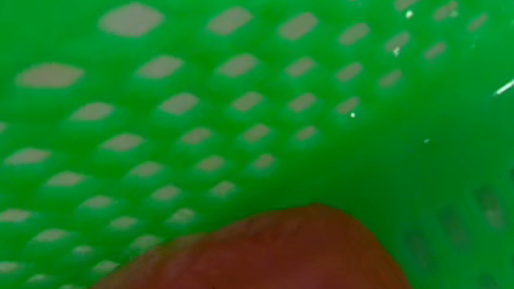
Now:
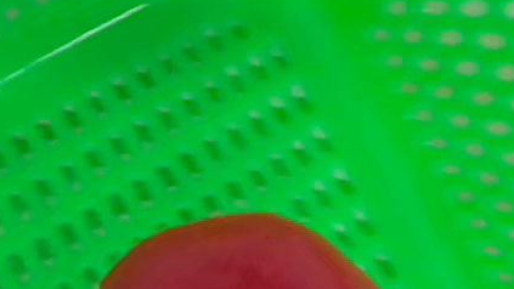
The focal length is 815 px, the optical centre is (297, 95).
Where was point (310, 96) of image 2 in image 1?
out of view
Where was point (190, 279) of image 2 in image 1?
moved
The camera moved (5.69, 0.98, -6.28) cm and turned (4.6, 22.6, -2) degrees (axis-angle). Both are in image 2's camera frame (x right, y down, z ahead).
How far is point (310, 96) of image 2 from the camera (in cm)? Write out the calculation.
Match in image 1: out of view, so can't triangulate
Estimated depth ≈ 21.6 cm
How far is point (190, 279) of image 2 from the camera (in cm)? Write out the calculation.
Match in image 1: it moved, so can't triangulate
Estimated depth ≈ 9.3 cm
